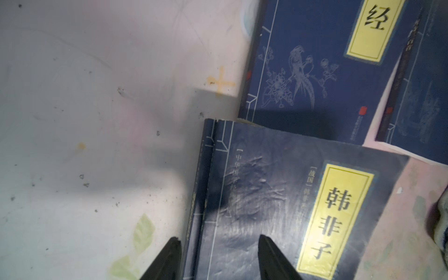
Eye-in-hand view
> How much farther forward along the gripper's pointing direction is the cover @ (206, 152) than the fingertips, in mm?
About 43 millimetres, forward only.
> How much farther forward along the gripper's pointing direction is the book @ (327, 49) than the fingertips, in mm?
About 98 millimetres, forward only.
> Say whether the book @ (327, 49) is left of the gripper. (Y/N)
N
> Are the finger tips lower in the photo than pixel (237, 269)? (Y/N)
N.
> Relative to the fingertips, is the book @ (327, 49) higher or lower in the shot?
In the shot, the book @ (327, 49) appears higher than the fingertips.
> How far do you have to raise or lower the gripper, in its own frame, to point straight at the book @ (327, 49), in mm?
The TCP, moving up or down in gripper coordinates to center on the book @ (327, 49), needs to go 100 millimetres up.
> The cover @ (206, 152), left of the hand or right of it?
Left, that's it.
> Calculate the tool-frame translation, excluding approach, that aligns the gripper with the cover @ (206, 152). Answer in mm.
It's 10 millimetres to the left and 32 millimetres up in the gripper's frame.
